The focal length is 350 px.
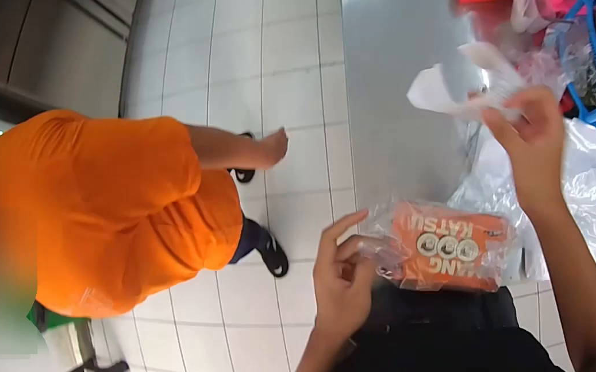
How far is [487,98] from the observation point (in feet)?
1.05

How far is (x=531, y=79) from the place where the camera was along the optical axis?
1.861 ft

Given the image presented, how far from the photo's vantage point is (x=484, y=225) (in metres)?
0.46

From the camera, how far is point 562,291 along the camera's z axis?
314mm

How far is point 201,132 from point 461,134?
0.48 metres

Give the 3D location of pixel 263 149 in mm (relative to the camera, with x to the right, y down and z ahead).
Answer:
(-73, -75, 731)

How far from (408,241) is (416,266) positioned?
0.04 metres

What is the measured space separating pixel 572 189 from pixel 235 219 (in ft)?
2.50

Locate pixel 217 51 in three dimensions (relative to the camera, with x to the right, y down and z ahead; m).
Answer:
(-0.471, -0.720, 1.806)

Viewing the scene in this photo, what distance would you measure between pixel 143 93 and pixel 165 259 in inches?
61.74

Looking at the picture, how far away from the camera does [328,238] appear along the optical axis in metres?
0.37

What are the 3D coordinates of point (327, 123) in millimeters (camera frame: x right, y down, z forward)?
(133, -290, 1620)

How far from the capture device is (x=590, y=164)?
53.5 cm

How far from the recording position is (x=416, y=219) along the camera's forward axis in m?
0.48

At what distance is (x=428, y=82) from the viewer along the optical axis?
0.42 m

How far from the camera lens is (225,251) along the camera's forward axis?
0.83 metres

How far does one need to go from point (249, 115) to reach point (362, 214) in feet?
4.71
